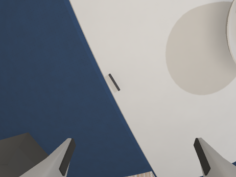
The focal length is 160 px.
Is pixel (7, 104) nearer to the camera than pixel (170, 168), or the other way round? Answer: Pixel (170, 168).
Is pixel (14, 83) nearer to the camera than pixel (222, 72), or the other way round? Answer: Pixel (222, 72).
Is pixel (36, 84) nearer to the camera than pixel (28, 124), or the other way round? Answer: Pixel (36, 84).
Pixel (116, 26) is how far from the camera? Answer: 21.8 centimetres.
Estimate the real-world distance between pixel (14, 83) and pixel (222, 72). Answer: 128.6 centimetres.
Pixel (116, 26) and pixel (7, 104): distance? Answer: 137.3 centimetres.
Calculate the distance from pixel (170, 168) to pixel (28, 124). Answer: 127.7 centimetres.
